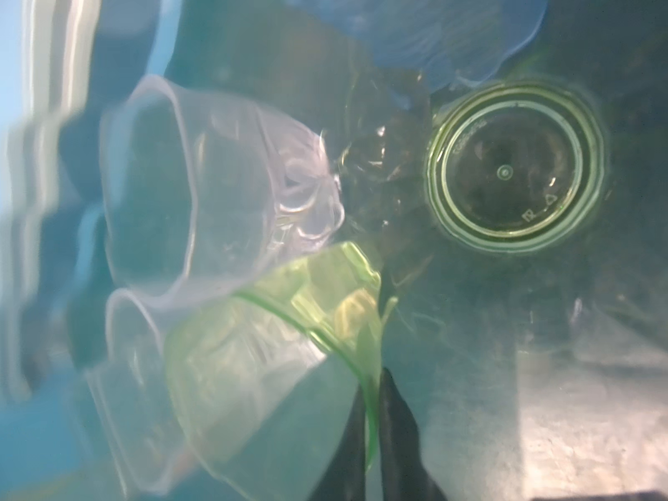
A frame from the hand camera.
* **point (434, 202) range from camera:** 14 centimeters.
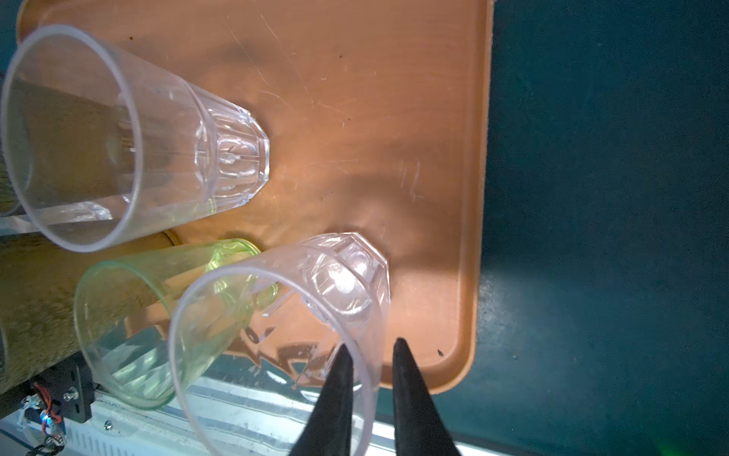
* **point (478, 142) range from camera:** 14 centimeters.
